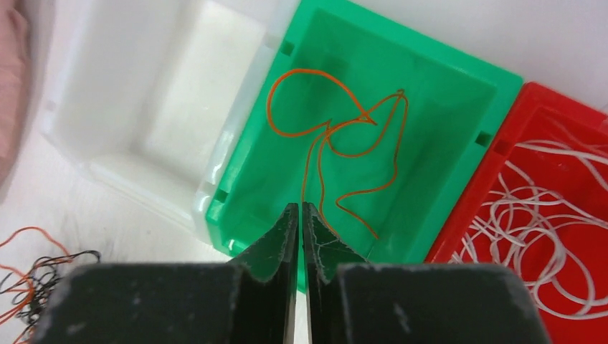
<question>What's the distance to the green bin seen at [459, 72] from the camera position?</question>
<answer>The green bin seen at [459, 72] has a depth from the camera of 158 mm.</answer>
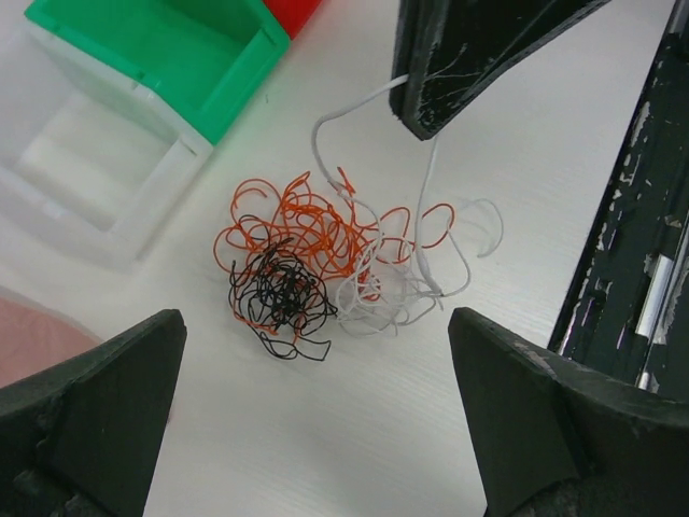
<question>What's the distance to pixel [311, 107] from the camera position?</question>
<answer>Pixel [311, 107] has a depth from the camera of 428 mm.</answer>
